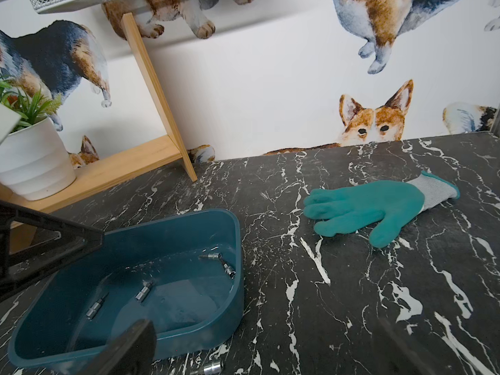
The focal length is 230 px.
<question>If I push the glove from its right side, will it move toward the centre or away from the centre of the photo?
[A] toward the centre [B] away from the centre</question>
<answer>A</answer>
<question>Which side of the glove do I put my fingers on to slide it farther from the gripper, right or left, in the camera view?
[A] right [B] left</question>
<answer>B</answer>
